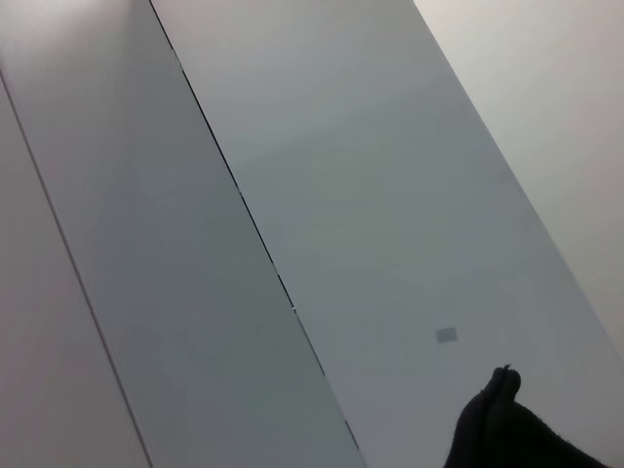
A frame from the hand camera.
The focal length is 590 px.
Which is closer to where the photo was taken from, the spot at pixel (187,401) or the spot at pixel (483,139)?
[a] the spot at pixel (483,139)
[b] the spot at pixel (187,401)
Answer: [b] the spot at pixel (187,401)
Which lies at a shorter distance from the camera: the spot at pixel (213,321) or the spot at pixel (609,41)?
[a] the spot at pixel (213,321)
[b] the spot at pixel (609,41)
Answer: [a] the spot at pixel (213,321)
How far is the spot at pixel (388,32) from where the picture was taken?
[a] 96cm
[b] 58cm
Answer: [a] 96cm
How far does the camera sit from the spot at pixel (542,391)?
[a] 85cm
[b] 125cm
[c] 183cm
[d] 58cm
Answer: [a] 85cm
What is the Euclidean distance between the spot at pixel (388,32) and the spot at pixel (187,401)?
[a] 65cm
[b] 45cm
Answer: [a] 65cm
